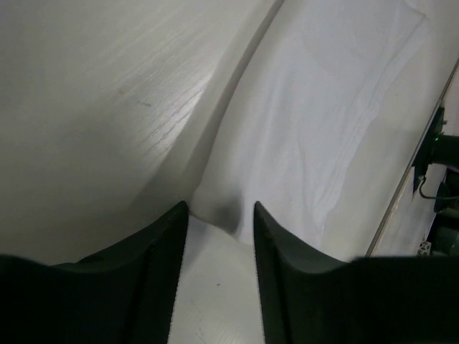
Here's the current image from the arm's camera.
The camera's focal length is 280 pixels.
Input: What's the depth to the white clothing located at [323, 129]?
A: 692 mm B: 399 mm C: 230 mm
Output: C: 230 mm
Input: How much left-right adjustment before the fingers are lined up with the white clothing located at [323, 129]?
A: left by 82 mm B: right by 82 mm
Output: B: right by 82 mm
